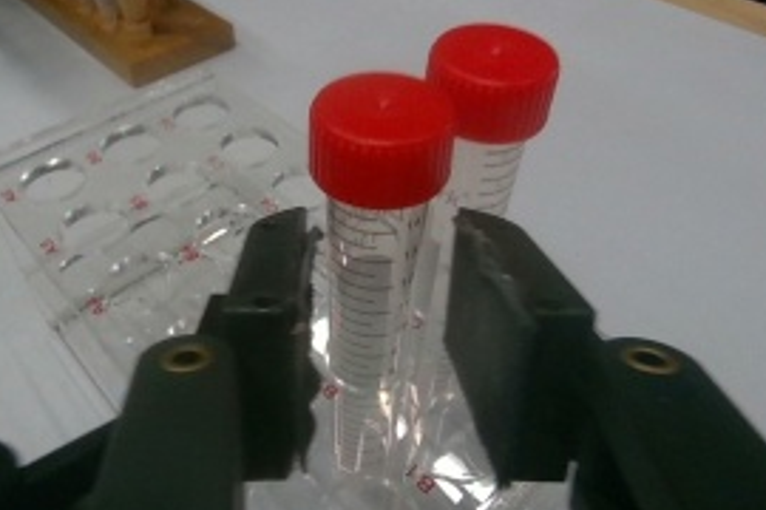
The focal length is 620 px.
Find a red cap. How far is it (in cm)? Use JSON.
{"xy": [381, 123], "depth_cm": 8.4}
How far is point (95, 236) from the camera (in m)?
0.15
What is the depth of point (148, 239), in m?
0.15
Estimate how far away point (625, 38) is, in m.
0.36
